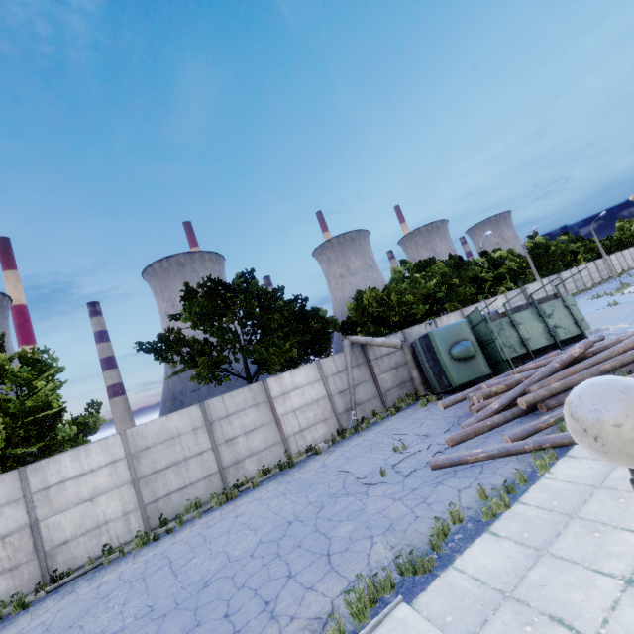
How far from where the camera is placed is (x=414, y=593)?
489cm

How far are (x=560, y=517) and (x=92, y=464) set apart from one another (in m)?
13.6

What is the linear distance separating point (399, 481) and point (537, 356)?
12.2 m

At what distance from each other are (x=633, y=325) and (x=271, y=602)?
21.1 m

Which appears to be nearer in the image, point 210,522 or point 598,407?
point 598,407

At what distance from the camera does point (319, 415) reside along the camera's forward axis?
15.4 metres

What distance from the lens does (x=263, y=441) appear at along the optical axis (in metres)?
14.0

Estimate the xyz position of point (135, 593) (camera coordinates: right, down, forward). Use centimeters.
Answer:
(-442, 672, 770)

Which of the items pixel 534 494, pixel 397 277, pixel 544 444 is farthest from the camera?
pixel 397 277

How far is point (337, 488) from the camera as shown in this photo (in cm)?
957

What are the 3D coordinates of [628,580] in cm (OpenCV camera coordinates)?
(392, 331, 399)

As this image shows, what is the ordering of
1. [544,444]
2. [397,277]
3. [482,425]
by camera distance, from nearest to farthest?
[544,444] < [482,425] < [397,277]

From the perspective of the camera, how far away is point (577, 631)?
11.9 ft

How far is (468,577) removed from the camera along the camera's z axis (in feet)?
15.9

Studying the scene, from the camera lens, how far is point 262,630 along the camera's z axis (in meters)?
5.23

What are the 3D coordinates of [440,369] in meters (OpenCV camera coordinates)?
(6.07, 2.56, 15.59)

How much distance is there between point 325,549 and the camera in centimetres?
680

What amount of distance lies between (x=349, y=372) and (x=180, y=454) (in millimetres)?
8370

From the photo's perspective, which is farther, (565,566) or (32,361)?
(32,361)

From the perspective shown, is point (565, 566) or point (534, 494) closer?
point (565, 566)

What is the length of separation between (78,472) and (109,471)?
36.1 inches

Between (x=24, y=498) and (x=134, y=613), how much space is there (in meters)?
6.48

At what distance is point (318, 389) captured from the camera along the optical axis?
15.8 metres
